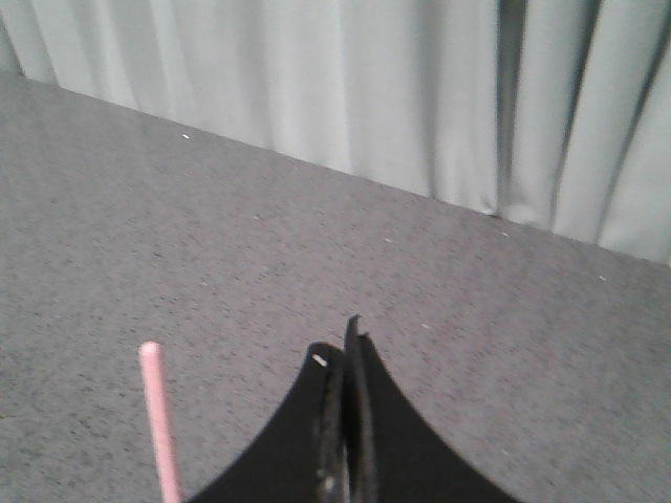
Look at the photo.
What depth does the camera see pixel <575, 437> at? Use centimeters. approximately 40 cm
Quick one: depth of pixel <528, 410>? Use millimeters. approximately 423 mm
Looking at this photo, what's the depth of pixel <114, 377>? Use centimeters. approximately 46 cm
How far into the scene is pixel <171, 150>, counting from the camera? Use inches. approximately 30 in
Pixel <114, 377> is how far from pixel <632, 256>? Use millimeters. approximately 537 mm
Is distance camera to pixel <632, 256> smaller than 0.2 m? no
